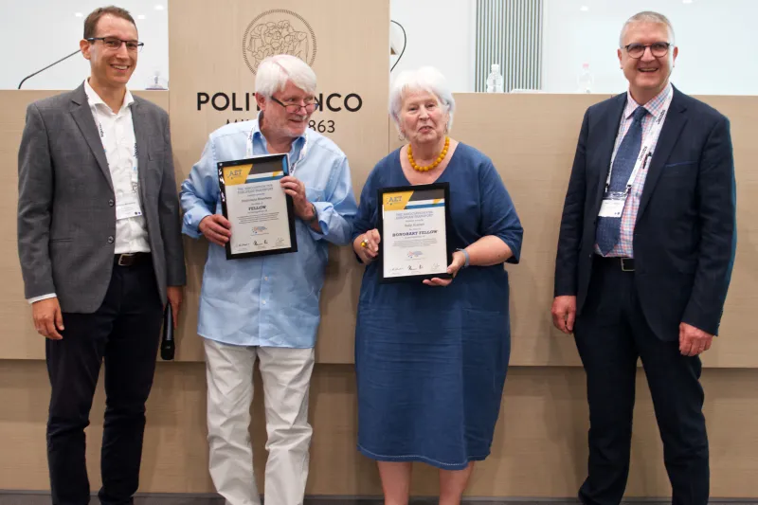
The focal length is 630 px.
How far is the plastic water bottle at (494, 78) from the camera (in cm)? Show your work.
Opposite edges: (494, 63), (494, 92)
Actual span ≈ 16.0 cm
Apparent span = 92 - 63 = 29 px
Distance from the camera = focal length × actual span / apparent span = 630 × 16.0 / 29 = 347.6 cm
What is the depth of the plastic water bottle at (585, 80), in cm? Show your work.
Opposite edges: (585, 62), (585, 93)
Actual span ≈ 18.0 cm
Apparent span = 93 - 62 = 31 px
Distance from the camera = focal length × actual span / apparent span = 630 × 18.0 / 31 = 365.8 cm
